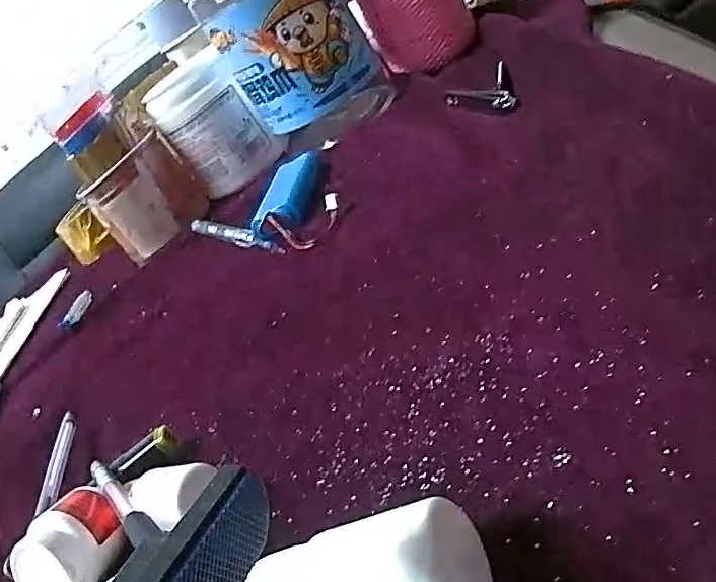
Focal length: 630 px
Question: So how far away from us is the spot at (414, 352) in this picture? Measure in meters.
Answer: 0.238

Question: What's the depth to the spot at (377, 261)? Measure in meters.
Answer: 0.302

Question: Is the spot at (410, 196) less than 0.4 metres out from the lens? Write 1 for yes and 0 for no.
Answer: 1

